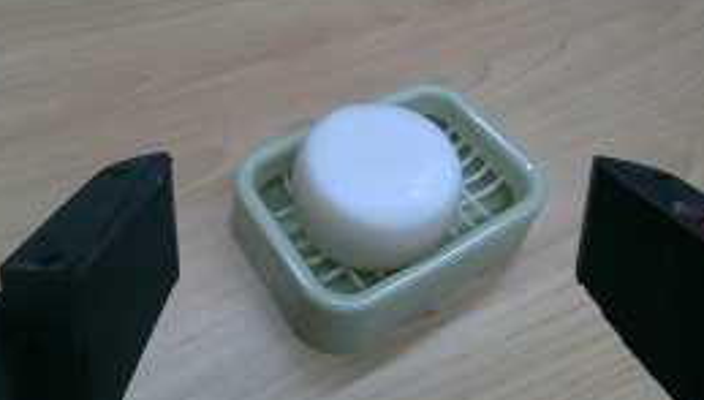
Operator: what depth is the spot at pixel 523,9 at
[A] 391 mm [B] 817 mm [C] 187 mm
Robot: [A] 391 mm
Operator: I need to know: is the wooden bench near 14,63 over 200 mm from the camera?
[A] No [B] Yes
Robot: [B] Yes
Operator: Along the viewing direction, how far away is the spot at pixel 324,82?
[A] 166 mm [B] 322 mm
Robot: [B] 322 mm
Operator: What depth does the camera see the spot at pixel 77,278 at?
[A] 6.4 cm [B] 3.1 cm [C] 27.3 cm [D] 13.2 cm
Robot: [A] 6.4 cm
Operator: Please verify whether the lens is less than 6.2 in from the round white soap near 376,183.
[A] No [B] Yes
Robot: [A] No
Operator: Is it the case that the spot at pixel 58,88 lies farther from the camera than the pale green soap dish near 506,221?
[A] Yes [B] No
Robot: [A] Yes
